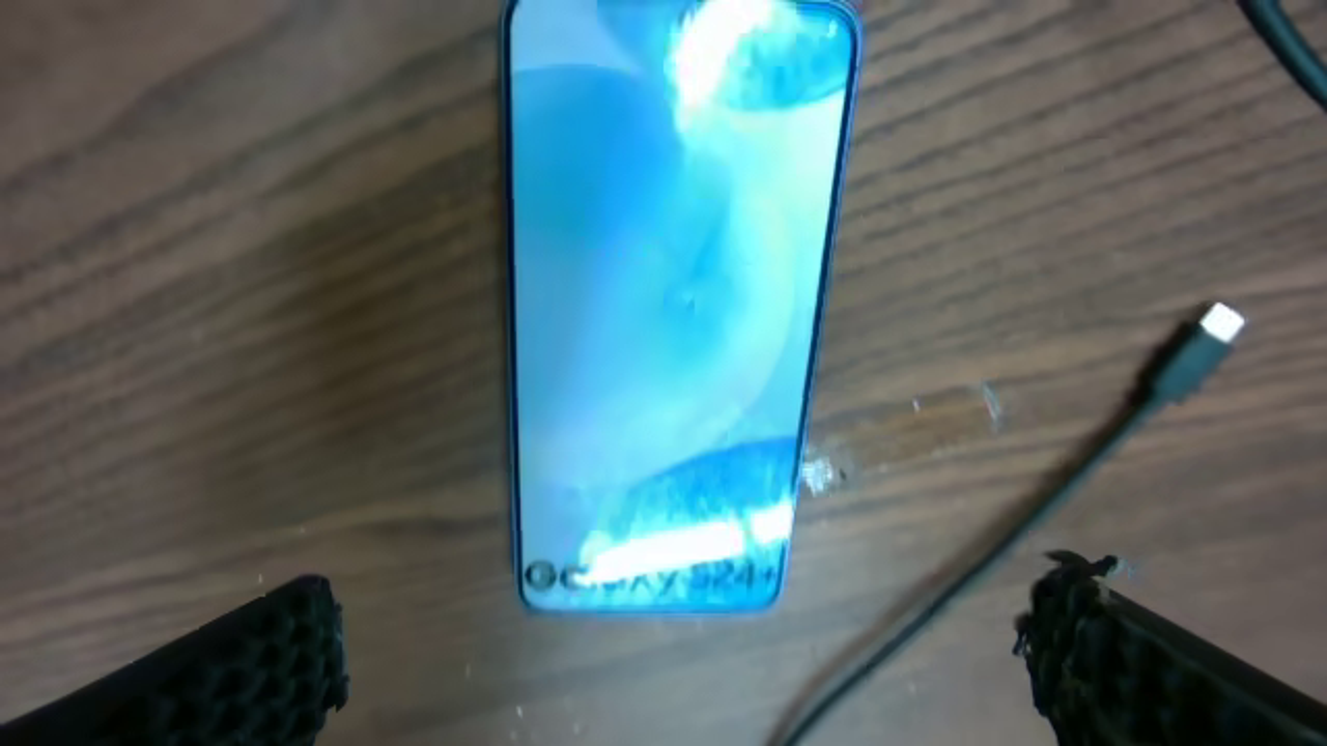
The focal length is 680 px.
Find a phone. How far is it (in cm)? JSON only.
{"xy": [679, 102], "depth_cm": 14.4}
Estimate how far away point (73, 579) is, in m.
0.183
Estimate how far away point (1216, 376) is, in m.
0.192
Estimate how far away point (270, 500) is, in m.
0.179
